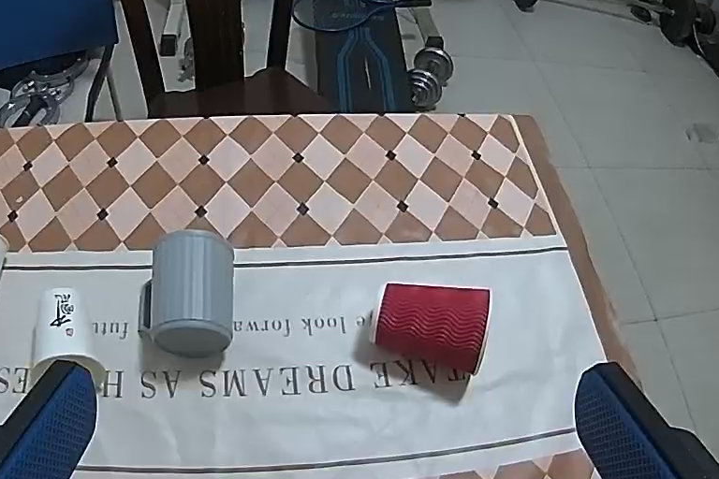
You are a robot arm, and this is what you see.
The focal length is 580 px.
Prompt: Of right or left, which half of the picture contains the grey mug?
(A) right (B) left
Response: (B) left

Prompt: If the image were wrongly displayed as its mirror image, which way would one look from the red ribbed cup to find the grey mug, left or right?
(A) left (B) right
Response: (B) right

